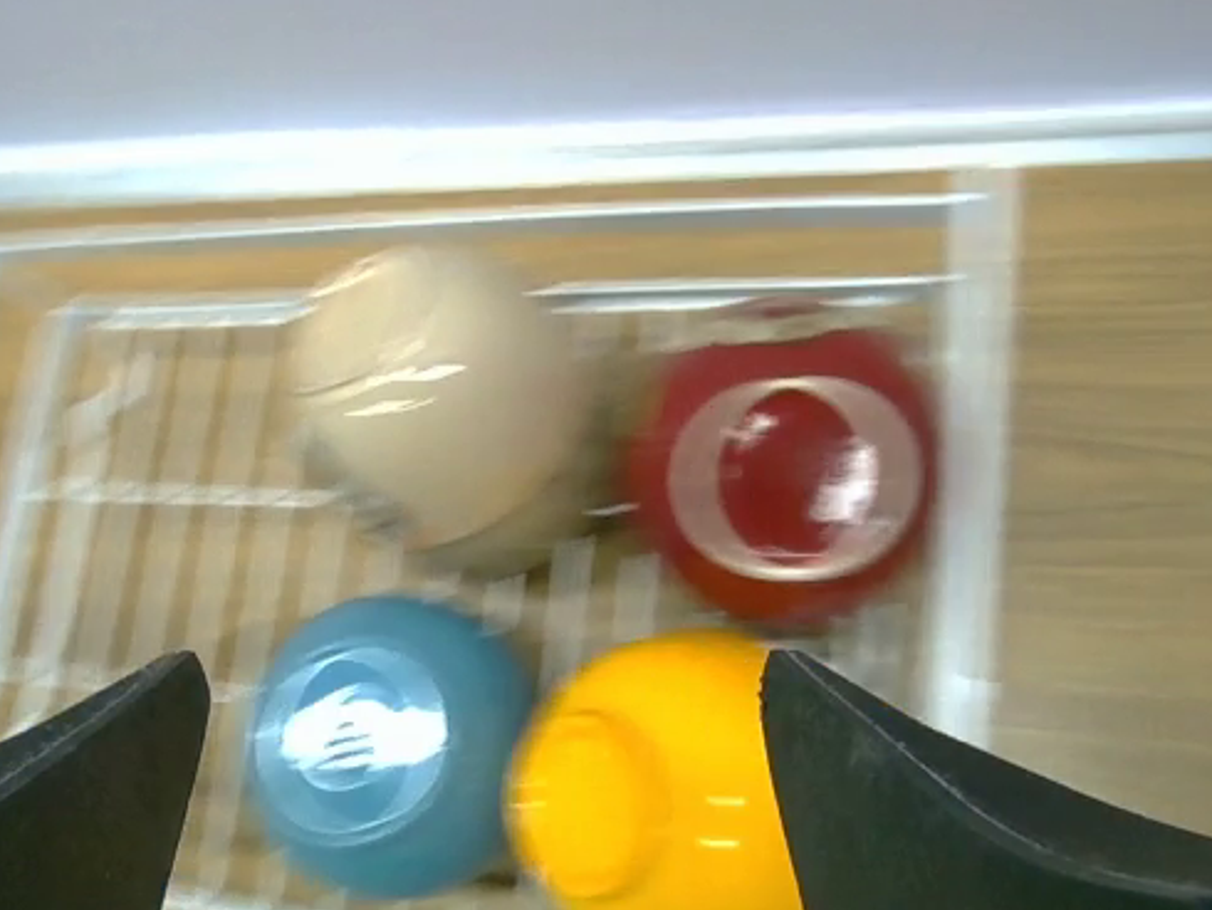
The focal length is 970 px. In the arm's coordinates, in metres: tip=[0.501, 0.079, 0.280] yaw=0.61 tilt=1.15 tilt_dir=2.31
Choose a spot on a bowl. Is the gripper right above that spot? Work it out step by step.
Bowl: pixel (394, 705)
Where the gripper would land: (627, 740)
Gap right in the image ~ -0.085 m
Gap up in the image ~ 0.016 m
Image right, in the arm's axes = (cos(yaw), sin(yaw)) = (cos(0.61), sin(0.61)) = (0.820, 0.573)
Image up, in the arm's axes = (-sin(yaw), cos(yaw)) = (-0.573, 0.820)
Move = gap right * image right + gap up * image up = -0.085 * (0.820, 0.573) + 0.016 * (-0.573, 0.820) = (-0.079, -0.036) m
Target = tip + move = (0.501, 0.079) + (-0.079, -0.036) = (0.422, 0.043) m
Distance to move = sqrt((-0.079)**2 + (-0.036)**2) = 0.087 m
Lined up (within 0.02 m)? 0.087 >= 0.02, so no
